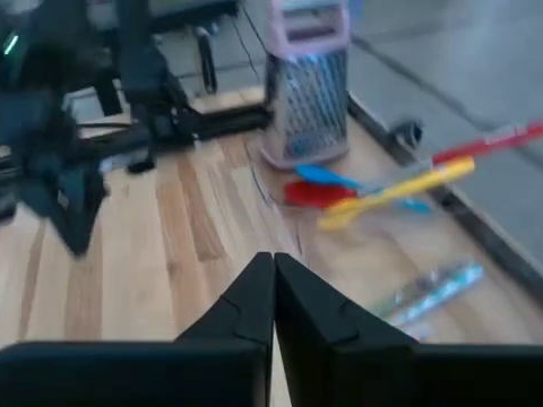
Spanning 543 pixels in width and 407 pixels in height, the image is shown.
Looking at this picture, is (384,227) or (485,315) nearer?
(485,315)

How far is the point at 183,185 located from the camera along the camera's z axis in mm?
610

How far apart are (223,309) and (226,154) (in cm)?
61.9

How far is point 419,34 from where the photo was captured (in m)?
3.50

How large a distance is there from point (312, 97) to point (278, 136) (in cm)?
7.9

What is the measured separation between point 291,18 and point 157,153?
1.120 ft

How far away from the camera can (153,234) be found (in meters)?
0.53

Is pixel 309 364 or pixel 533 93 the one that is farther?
pixel 533 93

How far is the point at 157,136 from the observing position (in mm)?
674

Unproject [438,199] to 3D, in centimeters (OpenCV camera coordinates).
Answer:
(24.4, -0.6, 56.2)

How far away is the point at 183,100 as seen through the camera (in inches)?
25.36

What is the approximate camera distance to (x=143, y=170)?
1.263ft

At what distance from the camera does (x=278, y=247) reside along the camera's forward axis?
0.51m

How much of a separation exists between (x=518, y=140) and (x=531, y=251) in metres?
0.14

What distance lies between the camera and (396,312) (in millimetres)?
429

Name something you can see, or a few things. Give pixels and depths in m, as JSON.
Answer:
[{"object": "blue spoon", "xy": [326, 176], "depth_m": 0.571}, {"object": "yellow spoon", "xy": [408, 184], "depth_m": 0.472}, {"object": "red spoon", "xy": [499, 138], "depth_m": 0.436}]

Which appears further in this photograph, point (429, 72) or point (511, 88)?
point (429, 72)

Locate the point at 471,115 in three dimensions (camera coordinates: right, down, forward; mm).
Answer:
(1276, -564, 2464)
